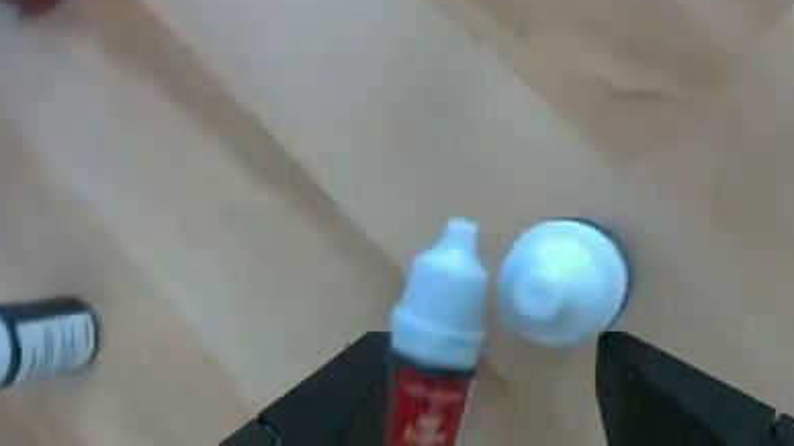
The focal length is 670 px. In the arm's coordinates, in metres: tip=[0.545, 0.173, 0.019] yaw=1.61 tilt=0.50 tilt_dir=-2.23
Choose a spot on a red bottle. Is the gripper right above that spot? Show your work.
Red bottle: at (432, 391)
Going straight down, the gripper lands at: (541, 348)
Offset right in the image ≈ -0.015 m
Offset up in the image ≈ -0.005 m
Image right, in the arm's axes = (cos(yaw), sin(yaw)) = (cos(1.61), sin(1.61)) = (-0.039, 0.999)
Image up, in the arm's axes = (-sin(yaw), cos(yaw)) = (-0.999, -0.039)
Move = offset right * image right + offset up * image up = -0.015 * (-0.039, 0.999) + (-0.005) * (-0.999, -0.039) = (0.006, -0.015) m
New position = tip + move = (0.545, 0.173) + (0.006, -0.015) = (0.551, 0.158) m
Distance to move = sqrt(0.006^2 + (-0.015)^2) = 0.016 m
Lined up (within 0.02 m)? 0.016 < 0.02, so yes
